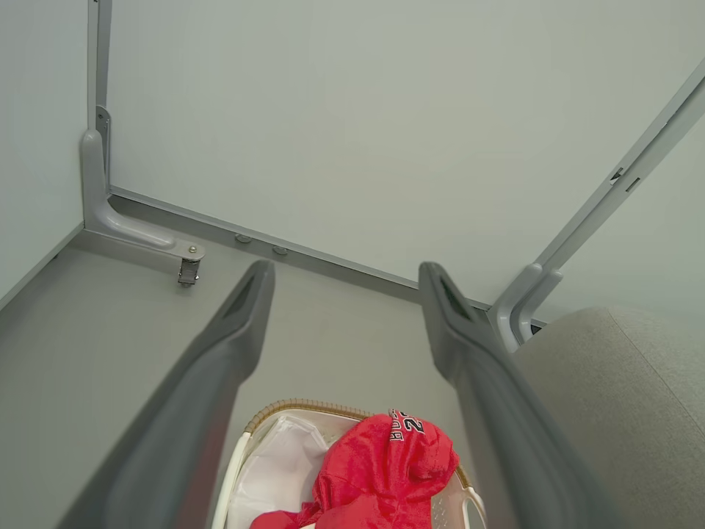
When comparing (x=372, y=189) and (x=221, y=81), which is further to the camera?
(x=372, y=189)

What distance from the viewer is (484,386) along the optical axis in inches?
2.72

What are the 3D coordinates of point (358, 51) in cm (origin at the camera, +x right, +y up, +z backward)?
(1.0, 35.1, -57.6)

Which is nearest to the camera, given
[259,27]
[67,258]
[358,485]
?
[358,485]

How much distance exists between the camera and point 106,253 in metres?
0.67

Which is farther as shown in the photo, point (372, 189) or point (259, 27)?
point (372, 189)

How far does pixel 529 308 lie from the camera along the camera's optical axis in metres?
0.95

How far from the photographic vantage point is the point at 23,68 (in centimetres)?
35.2

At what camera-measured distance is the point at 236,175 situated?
70.0cm

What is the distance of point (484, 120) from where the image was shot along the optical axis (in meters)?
0.66

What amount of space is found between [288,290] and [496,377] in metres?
0.75

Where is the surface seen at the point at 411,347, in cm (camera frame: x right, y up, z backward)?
(13.5, -18.7, -82.9)

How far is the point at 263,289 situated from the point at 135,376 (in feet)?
1.85

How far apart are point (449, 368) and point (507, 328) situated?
908 millimetres

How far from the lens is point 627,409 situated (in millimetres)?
498

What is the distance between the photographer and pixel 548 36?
1.890 feet

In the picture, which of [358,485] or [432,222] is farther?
[432,222]

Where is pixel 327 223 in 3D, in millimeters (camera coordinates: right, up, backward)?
(-54, 89, -777)

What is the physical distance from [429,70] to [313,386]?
587 mm

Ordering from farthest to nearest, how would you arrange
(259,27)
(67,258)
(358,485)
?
(67,258)
(259,27)
(358,485)

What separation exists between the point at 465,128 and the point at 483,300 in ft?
1.49

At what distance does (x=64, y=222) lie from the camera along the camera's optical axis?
1.773 ft

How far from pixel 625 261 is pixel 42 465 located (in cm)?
117.2
